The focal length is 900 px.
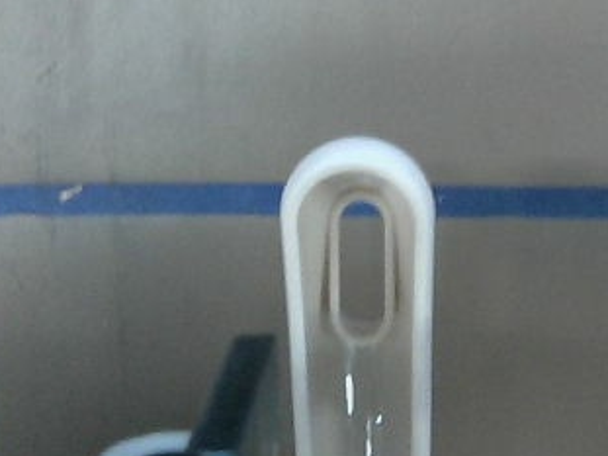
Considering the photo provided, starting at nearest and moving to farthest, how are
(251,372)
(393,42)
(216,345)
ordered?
(251,372)
(393,42)
(216,345)

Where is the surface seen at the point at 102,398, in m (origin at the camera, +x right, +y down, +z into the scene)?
(-0.062, 0.053, 0.296)

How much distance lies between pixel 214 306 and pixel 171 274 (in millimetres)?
16

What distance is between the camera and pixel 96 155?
285 millimetres

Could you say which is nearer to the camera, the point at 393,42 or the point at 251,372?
the point at 251,372

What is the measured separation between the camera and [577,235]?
26.8 cm

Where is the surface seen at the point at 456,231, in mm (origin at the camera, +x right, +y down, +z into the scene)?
(46, 1, 273)

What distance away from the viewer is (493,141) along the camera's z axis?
267mm

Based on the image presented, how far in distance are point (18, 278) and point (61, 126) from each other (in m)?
0.05

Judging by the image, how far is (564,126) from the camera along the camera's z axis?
264 mm

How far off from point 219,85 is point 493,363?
0.392 feet

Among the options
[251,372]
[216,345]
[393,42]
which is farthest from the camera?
[216,345]

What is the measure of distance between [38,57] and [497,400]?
0.17 metres

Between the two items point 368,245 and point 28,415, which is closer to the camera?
point 368,245

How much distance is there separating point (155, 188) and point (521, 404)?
0.13 metres

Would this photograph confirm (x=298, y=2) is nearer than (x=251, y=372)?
No

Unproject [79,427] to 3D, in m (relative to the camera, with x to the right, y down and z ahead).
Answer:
(-0.070, 0.062, 0.299)

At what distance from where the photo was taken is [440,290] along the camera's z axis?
0.28 metres

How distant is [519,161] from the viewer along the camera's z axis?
26.7 centimetres

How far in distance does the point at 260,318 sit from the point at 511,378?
0.08 meters

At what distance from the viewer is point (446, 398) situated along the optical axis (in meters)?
0.28

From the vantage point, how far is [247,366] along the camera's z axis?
0.14 meters

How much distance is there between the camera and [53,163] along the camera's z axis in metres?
0.29
